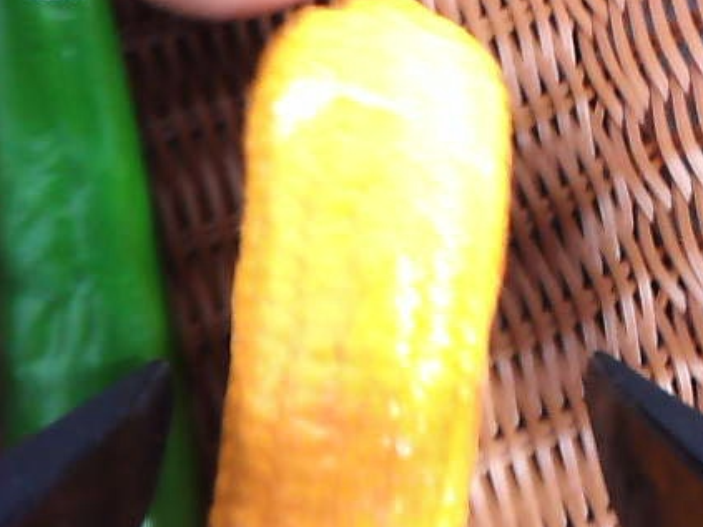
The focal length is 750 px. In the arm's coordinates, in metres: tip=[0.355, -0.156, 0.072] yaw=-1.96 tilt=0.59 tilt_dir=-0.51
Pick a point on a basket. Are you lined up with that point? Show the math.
Basket: at (702, 128)
Going straight down, the gripper lands at: (387, 376)
Error right in the image ≈ 0.068 m
Error up in the image ≈ 0.051 m
Image right, in the arm's axes = (cos(yaw), sin(yaw)) = (cos(-1.96), sin(-1.96)) = (-0.379, -0.925)
Image up, in the arm's axes = (-sin(yaw), cos(yaw)) = (0.925, -0.379)
Move = error right × image right + error up × image up = 0.068 × (-0.379, -0.925) + 0.051 × (0.925, -0.379) = (0.021, -0.082) m
Goal = tip + move = (0.355, -0.156) + (0.021, -0.082) = (0.376, -0.238) m
Length of the move = √(0.021² + (-0.082)²) = 0.085 m
Lined up (within 0.02 m)? 0.085 ≥ 0.02, so no
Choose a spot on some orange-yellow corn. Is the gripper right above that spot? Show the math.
Orange-yellow corn: at (369, 296)
Going straight down, the gripper lands at: (387, 376)
Error right in the image ≈ -0.003 m
Error up in the image ≈ 0.013 m
Image right, in the arm's axes = (cos(yaw), sin(yaw)) = (cos(-1.96), sin(-1.96)) = (-0.379, -0.925)
Image up, in the arm's axes = (-sin(yaw), cos(yaw)) = (0.925, -0.379)
Move = error right × image right + error up × image up = -0.003 × (-0.379, -0.925) + 0.013 × (0.925, -0.379) = (0.013, -0.002) m
Goal = tip + move = (0.355, -0.156) + (0.013, -0.002) = (0.368, -0.158) m
Length of the move = √(0.013² + (-0.002)²) = 0.013 m
Lined up (within 0.02 m)? 0.013 < 0.02, so yes
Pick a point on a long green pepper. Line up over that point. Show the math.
Long green pepper: at (62, 163)
Going straight down, the gripper lands at: (387, 376)
Error right in the image ≈ -0.057 m
Error up in the image ≈ 0.037 m
Image right, in the arm's axes = (cos(yaw), sin(yaw)) = (cos(-1.96), sin(-1.96)) = (-0.379, -0.925)
Image up, in the arm's axes = (-sin(yaw), cos(yaw)) = (0.925, -0.379)
Move = error right × image right + error up × image up = -0.057 × (-0.379, -0.925) + 0.037 × (0.925, -0.379) = (0.056, 0.039) m
Goal = tip + move = (0.355, -0.156) + (0.056, 0.039) = (0.411, -0.117) m
Length of the move = √(0.056² + 0.039²) = 0.068 m
Lined up already (within 0.02 m)? 0.068 ≥ 0.02, so no
